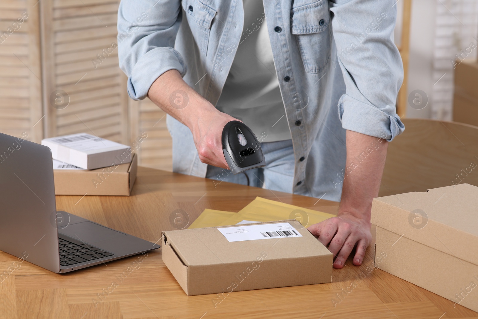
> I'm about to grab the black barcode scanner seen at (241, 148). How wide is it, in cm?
7.2 centimetres
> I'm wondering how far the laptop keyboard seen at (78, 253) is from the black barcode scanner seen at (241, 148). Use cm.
37.9 centimetres
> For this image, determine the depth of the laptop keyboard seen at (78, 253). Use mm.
1412 millimetres
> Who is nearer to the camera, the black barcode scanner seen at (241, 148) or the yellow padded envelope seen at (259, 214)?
the black barcode scanner
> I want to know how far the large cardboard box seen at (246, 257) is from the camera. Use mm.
1307 millimetres
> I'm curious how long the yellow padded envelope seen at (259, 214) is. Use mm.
334 millimetres
